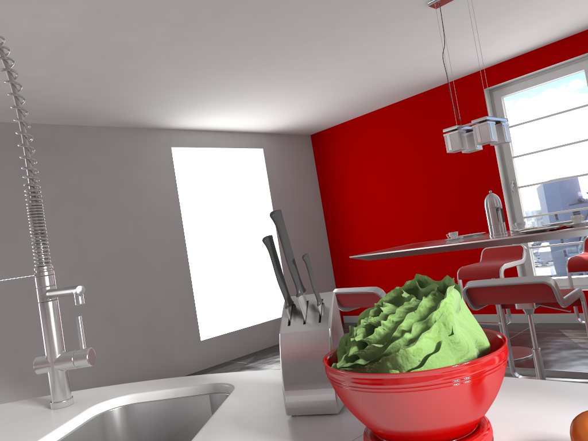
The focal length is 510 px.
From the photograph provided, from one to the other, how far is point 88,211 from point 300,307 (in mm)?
4425

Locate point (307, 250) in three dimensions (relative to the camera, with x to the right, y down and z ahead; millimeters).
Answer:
(177, 387, 6670)

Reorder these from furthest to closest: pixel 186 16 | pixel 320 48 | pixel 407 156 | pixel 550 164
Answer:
pixel 407 156 > pixel 550 164 > pixel 320 48 > pixel 186 16

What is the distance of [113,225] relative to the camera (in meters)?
4.95

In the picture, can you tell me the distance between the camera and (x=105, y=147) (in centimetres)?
500

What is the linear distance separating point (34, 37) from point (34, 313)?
2.42 metres

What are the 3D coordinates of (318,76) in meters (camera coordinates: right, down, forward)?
(0.22, -1.29, 4.56)

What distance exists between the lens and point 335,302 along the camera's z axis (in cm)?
86

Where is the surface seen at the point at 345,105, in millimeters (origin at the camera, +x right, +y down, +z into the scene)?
(579, -1297, 5737)

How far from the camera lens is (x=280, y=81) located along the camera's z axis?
4.55m

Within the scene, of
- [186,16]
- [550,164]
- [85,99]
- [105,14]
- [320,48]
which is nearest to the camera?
[105,14]

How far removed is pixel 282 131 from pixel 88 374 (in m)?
3.60

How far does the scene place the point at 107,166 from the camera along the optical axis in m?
4.98

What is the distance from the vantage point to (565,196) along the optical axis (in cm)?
485

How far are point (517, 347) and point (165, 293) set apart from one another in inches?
131

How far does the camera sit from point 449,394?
0.54 metres

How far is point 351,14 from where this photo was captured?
11.2 feet

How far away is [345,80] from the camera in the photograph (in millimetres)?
4825

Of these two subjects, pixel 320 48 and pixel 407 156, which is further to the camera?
pixel 407 156

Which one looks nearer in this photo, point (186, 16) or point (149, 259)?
point (186, 16)

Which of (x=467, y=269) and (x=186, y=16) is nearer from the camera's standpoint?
(x=186, y=16)

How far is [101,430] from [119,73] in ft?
10.5

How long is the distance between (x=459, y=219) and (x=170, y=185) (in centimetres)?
314
